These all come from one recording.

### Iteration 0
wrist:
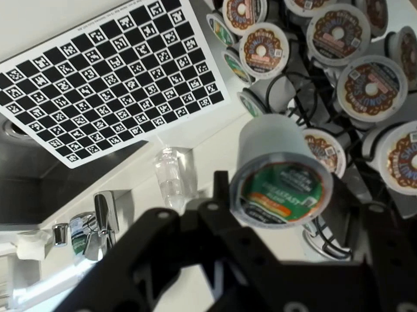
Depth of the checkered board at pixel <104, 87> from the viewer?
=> It's roughly 441 millimeters from the lens.
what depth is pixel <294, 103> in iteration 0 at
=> Maybe 343 millimeters.

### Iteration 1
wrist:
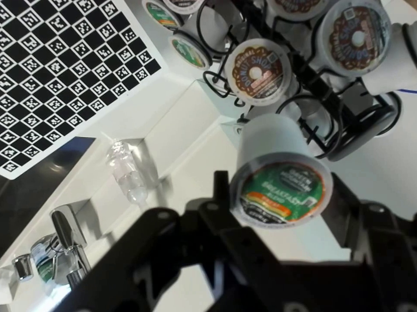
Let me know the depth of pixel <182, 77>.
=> Around 630 millimeters.
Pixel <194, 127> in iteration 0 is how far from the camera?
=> The camera is 679 millimeters from pixel <194, 127> in iteration 0.
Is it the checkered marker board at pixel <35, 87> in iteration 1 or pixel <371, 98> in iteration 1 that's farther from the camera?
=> That would be the checkered marker board at pixel <35, 87> in iteration 1.
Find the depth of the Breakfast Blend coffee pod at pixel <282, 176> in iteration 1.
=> Roughly 139 millimeters.
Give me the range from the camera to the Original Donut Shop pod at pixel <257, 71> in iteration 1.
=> The depth is 236 millimeters.
